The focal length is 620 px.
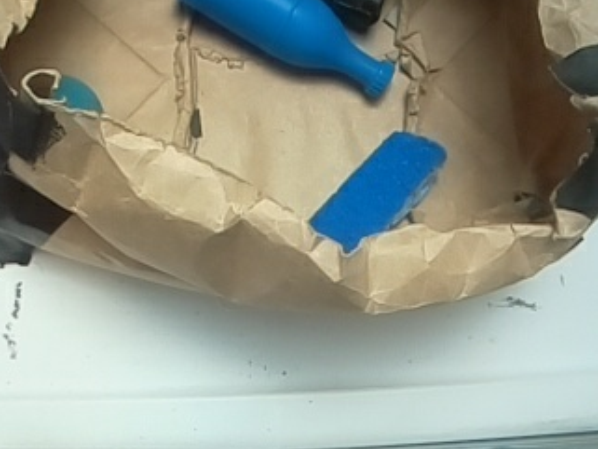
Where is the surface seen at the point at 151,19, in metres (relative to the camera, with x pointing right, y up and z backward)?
(-0.072, 0.102, -0.307)

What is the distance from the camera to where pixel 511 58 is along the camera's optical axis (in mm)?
322

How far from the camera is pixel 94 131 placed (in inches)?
7.20

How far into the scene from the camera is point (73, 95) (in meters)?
0.268

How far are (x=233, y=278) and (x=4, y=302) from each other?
0.441ft

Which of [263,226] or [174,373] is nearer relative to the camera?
[263,226]

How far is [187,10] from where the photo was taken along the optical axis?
0.310 m

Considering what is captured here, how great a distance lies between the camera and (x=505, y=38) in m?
0.324

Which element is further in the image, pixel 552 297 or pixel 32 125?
pixel 552 297

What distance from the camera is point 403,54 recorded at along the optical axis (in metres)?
0.318

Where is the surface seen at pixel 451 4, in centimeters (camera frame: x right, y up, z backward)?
(7.5, 10.8, -32.5)

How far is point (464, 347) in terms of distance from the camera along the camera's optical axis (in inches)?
11.70

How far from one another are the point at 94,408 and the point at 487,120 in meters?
0.233

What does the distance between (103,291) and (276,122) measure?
118mm

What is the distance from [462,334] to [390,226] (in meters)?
0.065

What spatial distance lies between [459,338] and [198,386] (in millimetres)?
124

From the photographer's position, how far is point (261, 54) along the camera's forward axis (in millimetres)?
312

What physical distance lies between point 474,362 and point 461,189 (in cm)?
8.3

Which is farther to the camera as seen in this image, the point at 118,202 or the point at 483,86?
the point at 483,86

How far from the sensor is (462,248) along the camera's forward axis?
202mm

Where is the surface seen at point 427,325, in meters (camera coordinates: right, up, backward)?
(0.060, -0.047, -0.296)
